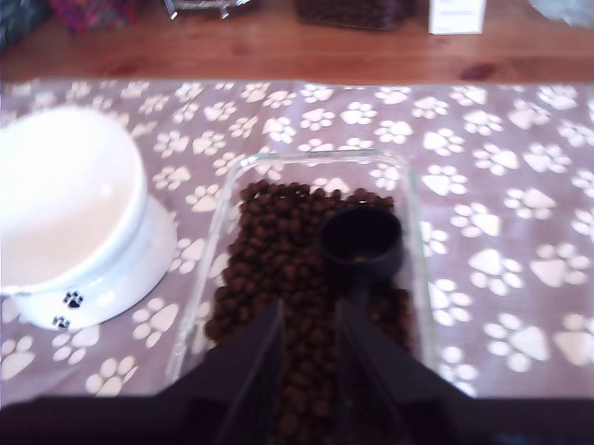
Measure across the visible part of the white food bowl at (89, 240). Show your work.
Real size: about 14.3 cm
Edge pixels: (88, 109), (88, 325)
Size in pixels = 325 - 109 = 216 px
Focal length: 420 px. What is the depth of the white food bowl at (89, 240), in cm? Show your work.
Distance from the camera = focal length * real size / size in pixels = 420 * 14.3 / 216 = 27.8 cm
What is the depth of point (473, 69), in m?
0.419
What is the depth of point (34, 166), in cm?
29.3
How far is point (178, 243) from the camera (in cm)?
31.5
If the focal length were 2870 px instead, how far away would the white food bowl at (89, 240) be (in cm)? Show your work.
Distance from the camera = focal length * real size / size in pixels = 2870 * 14.3 / 216 = 190.0 cm
